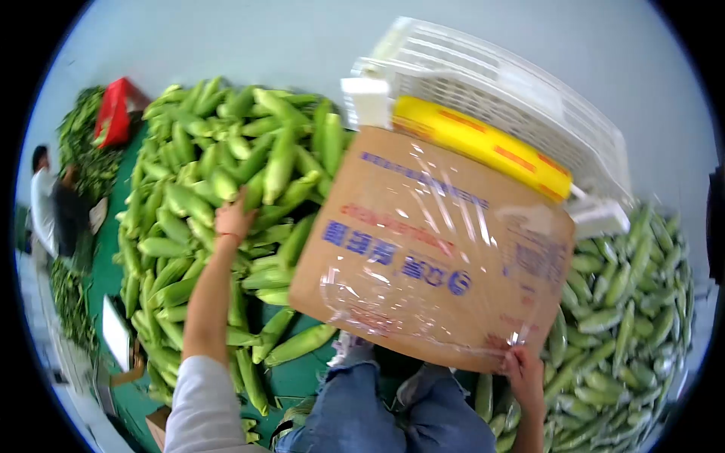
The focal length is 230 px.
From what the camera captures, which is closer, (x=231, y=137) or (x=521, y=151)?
(x=521, y=151)

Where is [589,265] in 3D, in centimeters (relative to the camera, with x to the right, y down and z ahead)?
(73.9, 13.3, 51.1)

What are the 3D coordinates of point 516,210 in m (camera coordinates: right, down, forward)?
(0.264, -0.029, 0.360)

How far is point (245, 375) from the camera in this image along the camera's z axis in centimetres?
52.0

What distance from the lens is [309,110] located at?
25.40 inches

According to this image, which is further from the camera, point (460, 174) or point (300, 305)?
point (460, 174)

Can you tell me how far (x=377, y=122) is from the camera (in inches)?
14.92

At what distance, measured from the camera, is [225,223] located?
46.0 cm

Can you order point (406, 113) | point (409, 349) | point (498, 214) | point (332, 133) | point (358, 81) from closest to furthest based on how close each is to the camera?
point (358, 81), point (409, 349), point (498, 214), point (406, 113), point (332, 133)

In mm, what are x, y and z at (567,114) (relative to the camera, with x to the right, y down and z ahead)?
(329, -188, 248)

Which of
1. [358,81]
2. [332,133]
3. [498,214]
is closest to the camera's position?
[358,81]

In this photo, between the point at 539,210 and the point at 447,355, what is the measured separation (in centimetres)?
31.2

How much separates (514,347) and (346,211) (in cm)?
36.6

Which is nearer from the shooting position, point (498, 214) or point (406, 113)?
point (498, 214)

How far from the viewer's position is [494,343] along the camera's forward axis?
1.050ft

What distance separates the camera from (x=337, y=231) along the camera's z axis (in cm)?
35.6

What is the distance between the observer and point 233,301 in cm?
51.5

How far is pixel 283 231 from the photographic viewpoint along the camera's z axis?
0.550m

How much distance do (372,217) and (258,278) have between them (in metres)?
0.388

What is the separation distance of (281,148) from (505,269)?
561mm

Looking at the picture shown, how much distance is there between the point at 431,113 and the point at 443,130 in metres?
0.046

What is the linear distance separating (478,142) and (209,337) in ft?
1.837

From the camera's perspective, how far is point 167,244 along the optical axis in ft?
1.513
